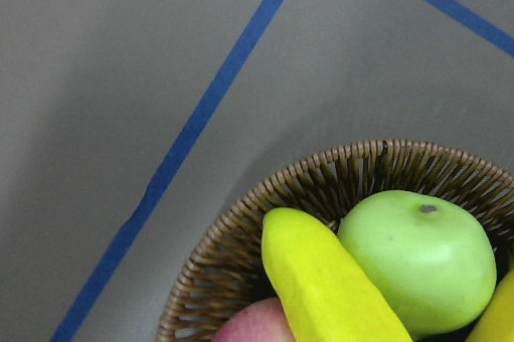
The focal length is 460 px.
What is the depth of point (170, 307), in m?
0.217
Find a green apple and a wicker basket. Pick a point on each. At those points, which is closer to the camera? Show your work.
Green apple: pixel (420, 246), depth ≈ 20.4 cm
Wicker basket: pixel (221, 279), depth ≈ 23.2 cm
Compare the depths: 20.4 < 23.2
Closer: green apple
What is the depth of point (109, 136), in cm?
25.6
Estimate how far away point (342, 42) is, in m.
0.267
